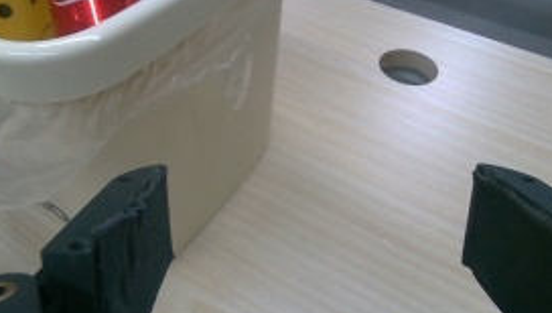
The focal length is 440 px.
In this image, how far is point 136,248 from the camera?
8.0cm

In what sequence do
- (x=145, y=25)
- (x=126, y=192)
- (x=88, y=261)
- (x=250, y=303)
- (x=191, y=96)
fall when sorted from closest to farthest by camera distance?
(x=88, y=261), (x=126, y=192), (x=145, y=25), (x=191, y=96), (x=250, y=303)

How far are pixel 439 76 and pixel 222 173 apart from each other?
0.708 ft

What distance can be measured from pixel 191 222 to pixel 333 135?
0.411 feet

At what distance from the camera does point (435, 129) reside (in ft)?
1.065

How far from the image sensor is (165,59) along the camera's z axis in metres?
0.163

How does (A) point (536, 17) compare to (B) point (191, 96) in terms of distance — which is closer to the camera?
(B) point (191, 96)

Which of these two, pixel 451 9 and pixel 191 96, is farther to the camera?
pixel 451 9

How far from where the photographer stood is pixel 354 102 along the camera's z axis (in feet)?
1.116

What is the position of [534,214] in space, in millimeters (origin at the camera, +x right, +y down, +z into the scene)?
(45, 10, 77)

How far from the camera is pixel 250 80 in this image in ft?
0.759

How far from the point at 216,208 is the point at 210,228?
0.041 feet

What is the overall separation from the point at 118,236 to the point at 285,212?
0.670 ft

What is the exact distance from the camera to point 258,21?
0.209 metres

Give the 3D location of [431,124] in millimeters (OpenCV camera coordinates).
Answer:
(115, -23, 328)

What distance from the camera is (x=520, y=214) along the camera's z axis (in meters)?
0.080

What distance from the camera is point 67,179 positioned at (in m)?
0.162

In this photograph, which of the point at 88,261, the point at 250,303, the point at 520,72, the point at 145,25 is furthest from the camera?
the point at 520,72

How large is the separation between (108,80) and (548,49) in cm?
169.1

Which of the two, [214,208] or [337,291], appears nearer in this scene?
[337,291]

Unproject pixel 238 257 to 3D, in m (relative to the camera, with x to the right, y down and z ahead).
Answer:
(-0.022, 0.058, 0.253)

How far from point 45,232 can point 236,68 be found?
15.2 centimetres

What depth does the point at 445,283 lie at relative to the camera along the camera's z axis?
0.807 ft
